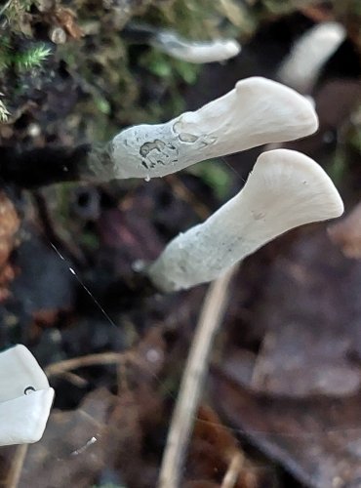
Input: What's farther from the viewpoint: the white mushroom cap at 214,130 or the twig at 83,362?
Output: the twig
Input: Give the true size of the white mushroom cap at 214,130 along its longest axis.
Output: 1.7 centimeters
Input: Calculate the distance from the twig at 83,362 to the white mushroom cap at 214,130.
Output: 3.6 centimeters
